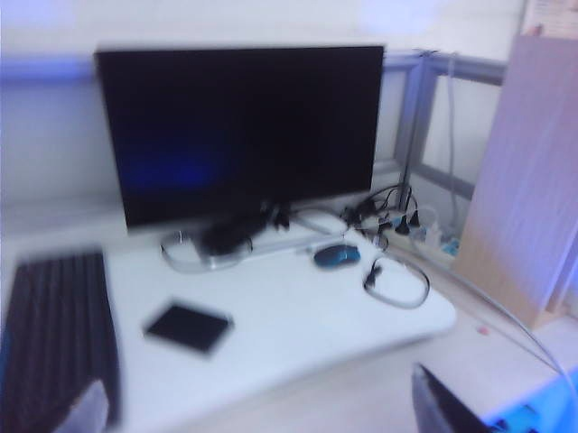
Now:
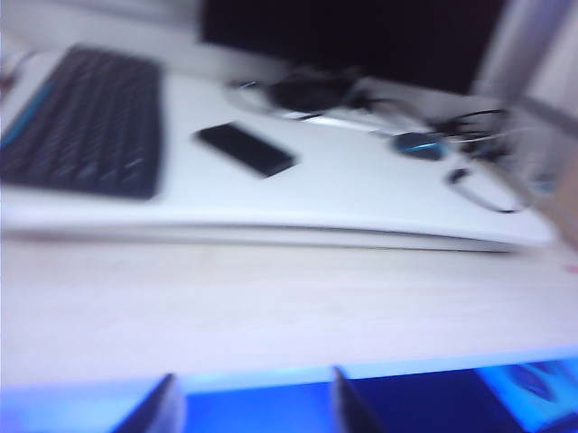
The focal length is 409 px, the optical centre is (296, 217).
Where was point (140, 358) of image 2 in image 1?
out of view
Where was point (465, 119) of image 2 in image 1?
[375, 197]
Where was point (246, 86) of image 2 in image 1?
[176, 243]
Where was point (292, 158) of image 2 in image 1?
[229, 323]
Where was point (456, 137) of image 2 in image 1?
[370, 219]
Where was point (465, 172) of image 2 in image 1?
[378, 267]
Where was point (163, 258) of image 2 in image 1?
out of view
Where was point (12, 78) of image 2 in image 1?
out of view
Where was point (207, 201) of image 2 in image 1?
[164, 408]
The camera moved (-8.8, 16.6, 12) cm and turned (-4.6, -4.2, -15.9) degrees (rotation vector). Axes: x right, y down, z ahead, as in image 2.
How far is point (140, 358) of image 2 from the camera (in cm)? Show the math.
Same point in image 1: out of view, so can't triangulate
Depth: about 32.4 cm
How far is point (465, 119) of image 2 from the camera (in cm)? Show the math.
Same point in image 1: (375, 197)
Lens distortion: small
Without the rotation = (375, 197) rotated by (4.6, 4.2, 15.9) degrees = (414, 191)
Shift in y = 191 - 119 = 72 px
Pixels from centre = 191 - 217 = -26 px
Depth = (focal length * move down - pixels from centre * move ahead) / shift = (409 * 16.6 - (-26) * 12) / 72 = (6789.4 - (-312)) / 72 = 7101.4 / 72 = 98.6 cm
